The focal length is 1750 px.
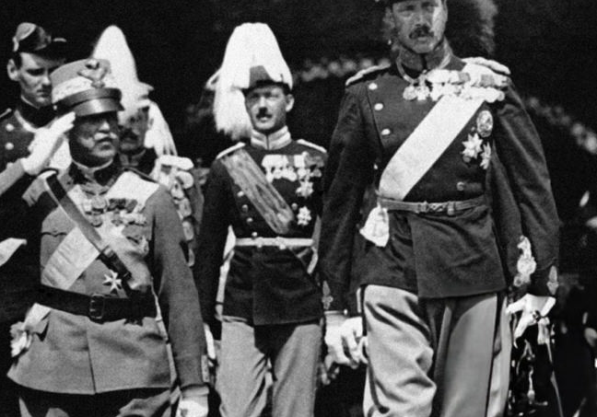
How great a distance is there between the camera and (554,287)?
17.7 ft

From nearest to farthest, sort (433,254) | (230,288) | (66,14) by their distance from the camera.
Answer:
(433,254) → (230,288) → (66,14)

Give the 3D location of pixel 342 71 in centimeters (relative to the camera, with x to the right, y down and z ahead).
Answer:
(24, -75, 956)

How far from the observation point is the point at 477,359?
17.6 ft

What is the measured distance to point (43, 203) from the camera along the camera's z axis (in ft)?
18.0

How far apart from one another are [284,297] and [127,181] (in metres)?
1.92

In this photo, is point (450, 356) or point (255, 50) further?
point (255, 50)

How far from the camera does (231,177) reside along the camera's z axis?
24.3ft

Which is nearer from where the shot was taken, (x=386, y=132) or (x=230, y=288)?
(x=386, y=132)

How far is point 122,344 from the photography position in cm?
534

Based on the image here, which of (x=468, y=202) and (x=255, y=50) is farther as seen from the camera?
(x=255, y=50)

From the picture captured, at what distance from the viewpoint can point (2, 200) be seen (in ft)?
18.3

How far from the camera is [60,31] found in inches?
357

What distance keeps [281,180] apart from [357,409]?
197cm

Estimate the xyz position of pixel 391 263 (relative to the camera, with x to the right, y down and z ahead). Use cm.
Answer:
(28, 17, 538)

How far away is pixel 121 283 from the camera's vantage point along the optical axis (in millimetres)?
5394

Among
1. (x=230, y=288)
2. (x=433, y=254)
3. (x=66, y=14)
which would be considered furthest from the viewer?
(x=66, y=14)

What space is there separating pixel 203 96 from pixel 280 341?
1705 mm

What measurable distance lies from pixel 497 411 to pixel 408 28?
4.08ft

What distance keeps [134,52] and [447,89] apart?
4.22 metres

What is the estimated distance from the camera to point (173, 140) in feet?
29.7

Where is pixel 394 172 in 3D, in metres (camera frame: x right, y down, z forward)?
(0.30, -0.11, 5.43)

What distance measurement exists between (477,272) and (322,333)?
2.19 meters
